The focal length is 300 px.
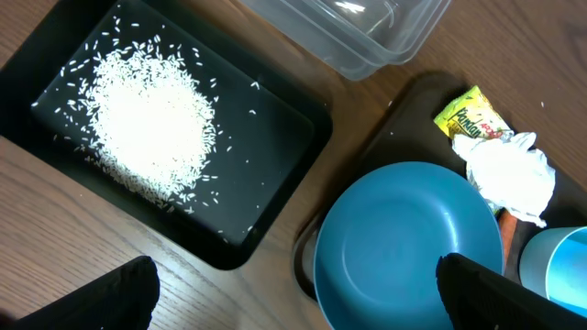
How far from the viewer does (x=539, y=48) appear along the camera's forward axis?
1.246 feet

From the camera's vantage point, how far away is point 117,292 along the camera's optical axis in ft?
0.254

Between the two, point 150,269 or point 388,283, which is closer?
point 150,269

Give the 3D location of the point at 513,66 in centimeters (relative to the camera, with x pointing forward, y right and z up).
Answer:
(37.3, 27.6, 12.7)

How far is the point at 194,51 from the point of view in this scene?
0.314 m

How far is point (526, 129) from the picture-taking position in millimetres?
373

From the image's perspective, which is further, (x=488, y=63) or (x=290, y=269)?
(x=488, y=63)

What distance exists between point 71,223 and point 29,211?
0.040 m

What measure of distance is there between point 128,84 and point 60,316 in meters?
0.296

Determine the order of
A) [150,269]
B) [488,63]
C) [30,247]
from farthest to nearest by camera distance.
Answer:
[488,63] > [30,247] > [150,269]

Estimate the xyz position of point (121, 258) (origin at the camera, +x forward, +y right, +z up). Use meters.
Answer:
(0.300, -0.176, -0.093)

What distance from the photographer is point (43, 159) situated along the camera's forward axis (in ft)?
0.930

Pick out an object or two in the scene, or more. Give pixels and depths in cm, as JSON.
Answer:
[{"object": "black tray", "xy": [274, 128], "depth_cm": 32.5}]

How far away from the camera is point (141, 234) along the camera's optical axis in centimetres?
30.3

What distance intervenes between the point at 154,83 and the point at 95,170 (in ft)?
0.346

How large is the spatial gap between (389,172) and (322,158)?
7.3cm

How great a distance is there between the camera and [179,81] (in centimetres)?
31.1

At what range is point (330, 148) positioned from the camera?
1.095 ft
